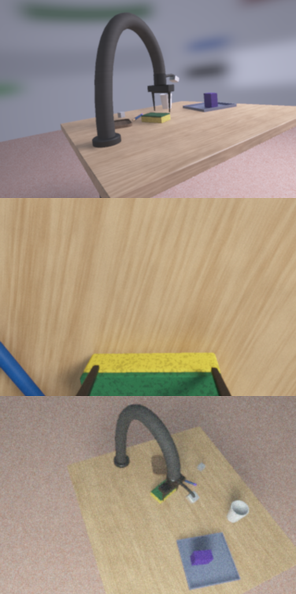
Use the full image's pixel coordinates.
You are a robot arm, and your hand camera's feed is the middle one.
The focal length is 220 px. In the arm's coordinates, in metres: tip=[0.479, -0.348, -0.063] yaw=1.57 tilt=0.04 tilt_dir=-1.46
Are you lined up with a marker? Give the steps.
Marker: pixel (24, 382)
Where the gripper would land: (157, 342)
Offset right in the picture ≈ -0.125 m
Offset up in the picture ≈ -0.044 m
Picture right, in the arm's axes = (cos(yaw), sin(yaw)) = (cos(1.57), sin(1.57)) = (0.001, 1.000)
Picture up, in the arm's axes = (-sin(yaw), cos(yaw)) = (-1.000, 0.001)
Move = offset right × picture right + offset up × picture up = -0.125 × (0.001, 1.000) + (-0.044) × (-1.000, 0.001) = (0.044, -0.125) m
Target = tip + move = (0.479, -0.348) + (0.044, -0.125) = (0.523, -0.473) m
Distance to move = √(0.044² + (-0.125)²) = 0.133 m
Lined up (within 0.02 m)? 0.133 ≥ 0.02, so no
